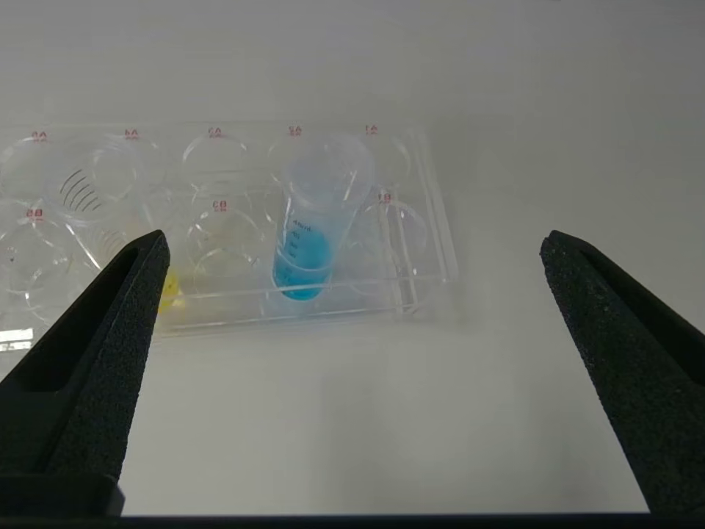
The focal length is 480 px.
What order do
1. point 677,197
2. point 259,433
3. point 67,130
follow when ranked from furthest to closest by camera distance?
point 677,197, point 67,130, point 259,433

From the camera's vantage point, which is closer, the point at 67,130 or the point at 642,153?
the point at 67,130

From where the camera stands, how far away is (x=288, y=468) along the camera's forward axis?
0.244 metres

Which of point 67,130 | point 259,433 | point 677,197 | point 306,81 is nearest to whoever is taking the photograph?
point 259,433

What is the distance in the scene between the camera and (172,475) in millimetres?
229

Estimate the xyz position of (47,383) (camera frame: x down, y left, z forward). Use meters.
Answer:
(0.019, 0.048, 0.071)

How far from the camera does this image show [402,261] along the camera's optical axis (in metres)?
0.297

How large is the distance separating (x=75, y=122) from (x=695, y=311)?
0.428m

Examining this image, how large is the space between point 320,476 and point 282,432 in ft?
0.098

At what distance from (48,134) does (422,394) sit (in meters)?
0.269

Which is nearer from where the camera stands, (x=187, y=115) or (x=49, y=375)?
(x=49, y=375)

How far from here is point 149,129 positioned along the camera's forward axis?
0.287 metres

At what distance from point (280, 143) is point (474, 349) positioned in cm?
17.7

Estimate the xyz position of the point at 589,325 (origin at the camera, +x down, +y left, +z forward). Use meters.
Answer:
(0.013, -0.048, 0.100)

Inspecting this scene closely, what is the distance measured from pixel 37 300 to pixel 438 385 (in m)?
0.224

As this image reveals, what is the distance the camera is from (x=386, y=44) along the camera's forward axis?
356 mm

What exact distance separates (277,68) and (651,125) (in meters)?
0.299

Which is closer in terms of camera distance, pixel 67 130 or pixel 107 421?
pixel 107 421

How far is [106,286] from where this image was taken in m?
0.090

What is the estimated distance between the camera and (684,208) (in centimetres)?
37.0

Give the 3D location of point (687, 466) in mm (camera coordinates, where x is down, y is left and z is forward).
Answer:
(31, -50, 75)

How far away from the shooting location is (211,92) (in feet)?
1.005

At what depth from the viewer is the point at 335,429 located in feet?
0.839
